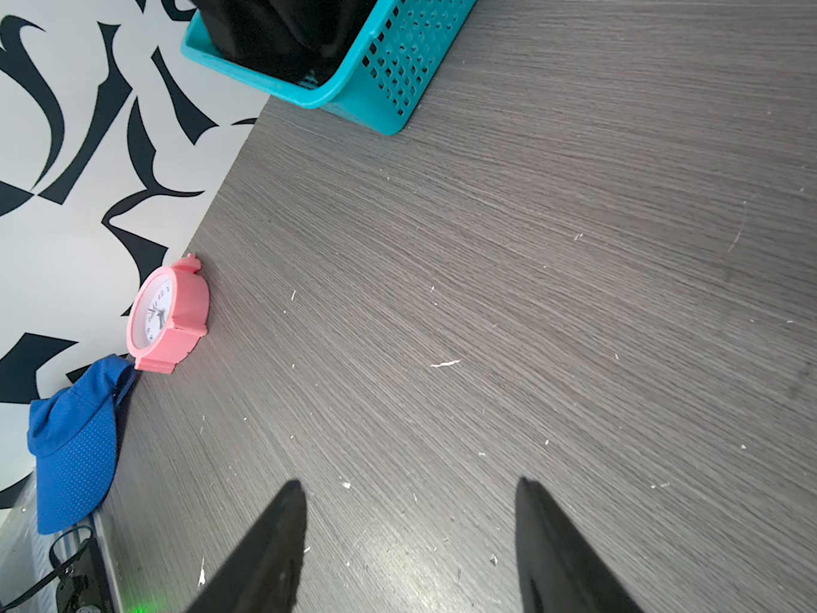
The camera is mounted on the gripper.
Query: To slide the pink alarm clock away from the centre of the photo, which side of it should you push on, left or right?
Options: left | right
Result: right
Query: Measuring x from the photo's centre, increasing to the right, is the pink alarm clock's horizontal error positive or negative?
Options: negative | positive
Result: negative
